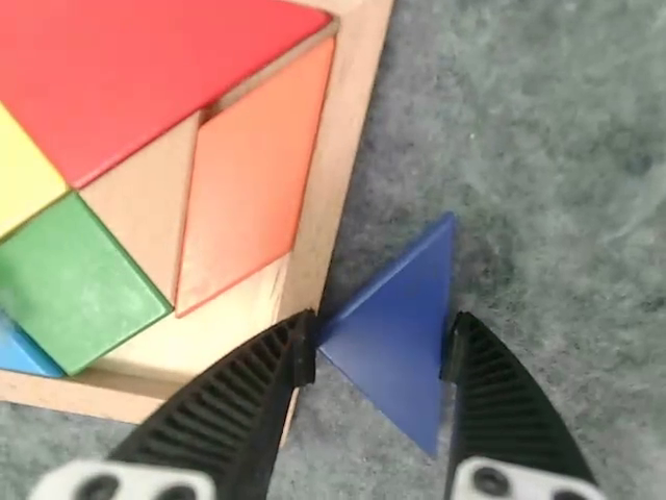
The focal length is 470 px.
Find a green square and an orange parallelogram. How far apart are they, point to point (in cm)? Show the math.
Green square: at (74, 280), depth ≈ 11.9 cm
Orange parallelogram: at (256, 176), depth ≈ 11.0 cm
Gap across the image ≈ 5.3 cm
Depth gap = 11.9 − 11.0 = 0.9 cm
Total distance = √(gap across the image² + depth gap²) = √(5.3² + 0.9²) = 5.4 cm
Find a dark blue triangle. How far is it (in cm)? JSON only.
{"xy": [401, 343], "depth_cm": 11.5}
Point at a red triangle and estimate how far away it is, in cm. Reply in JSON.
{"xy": [145, 74], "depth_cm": 10.4}
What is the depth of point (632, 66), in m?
0.099
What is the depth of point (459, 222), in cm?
11.4
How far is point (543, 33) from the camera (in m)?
0.099
